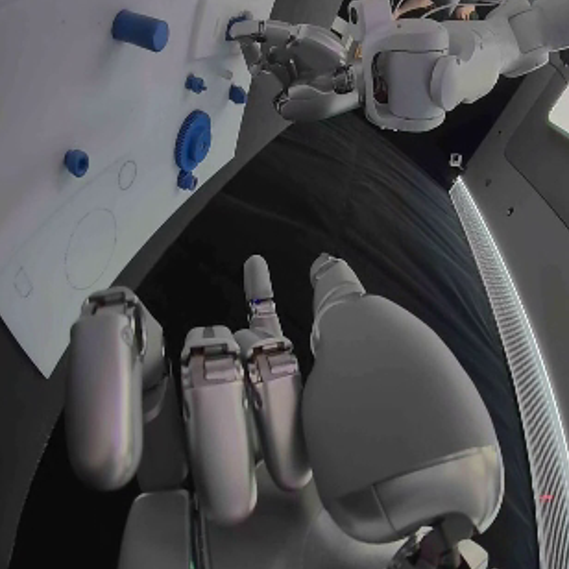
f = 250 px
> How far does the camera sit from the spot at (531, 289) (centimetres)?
approximately 118.3cm
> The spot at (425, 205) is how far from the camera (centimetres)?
approximately 195.2cm
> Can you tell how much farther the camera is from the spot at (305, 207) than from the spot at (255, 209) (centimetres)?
approximately 14.9cm
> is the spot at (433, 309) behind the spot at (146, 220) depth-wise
yes
